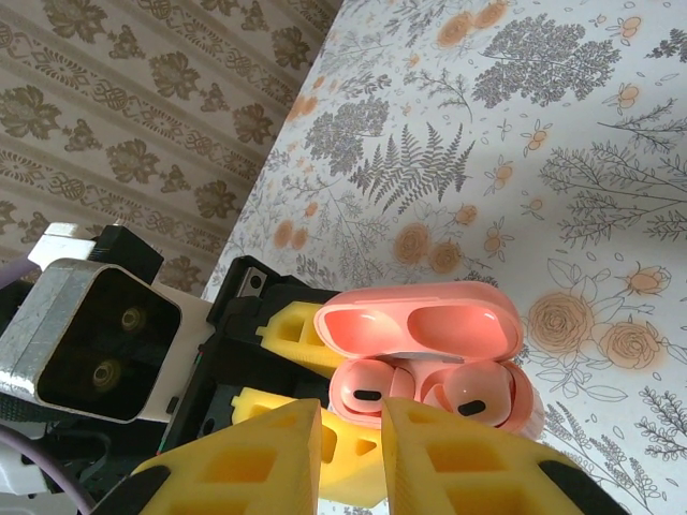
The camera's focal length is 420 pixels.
[request] Along the gripper's axis, how far is the case located at (x=424, y=327) ahead of the jaws? Give it in inches. Round it. Leave out the unit.
[reply] 1
[request] How should I move, left or right, to get my gripper in line with the case located at (x=424, y=327)?
[reply] right
